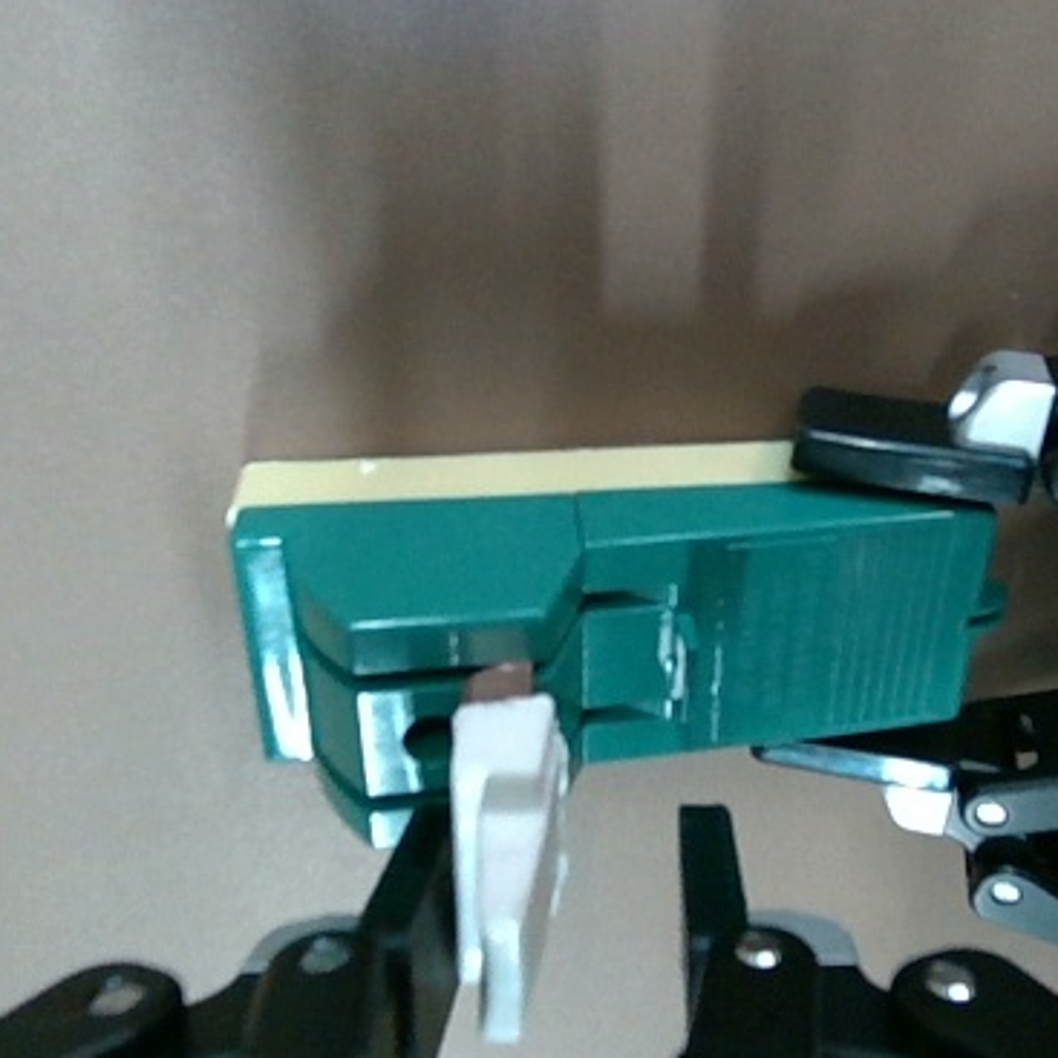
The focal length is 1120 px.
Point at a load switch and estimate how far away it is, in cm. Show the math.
Position in the image: (684, 615)
Opposite edges: (251, 657), (986, 627)
Apparent span = √((986 - 251)² + (657 - 627)²) = 736 px
True span ≈ 11.9 cm
Depth = focal length · true span / apparent span = 1120 · 11.9 / 736 = 18.1 cm
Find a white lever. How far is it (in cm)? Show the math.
Position in the image: (505, 860)
Opposite edges: (510, 667), (510, 1045)
Apparent span = 1045 - 667 = 378 px
True span ≈ 4.9 cm
Depth = focal length · true span / apparent span = 1120 · 4.9 / 378 = 14.5 cm
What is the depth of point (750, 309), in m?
0.181
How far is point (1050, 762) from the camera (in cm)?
19.8
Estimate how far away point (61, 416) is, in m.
0.170
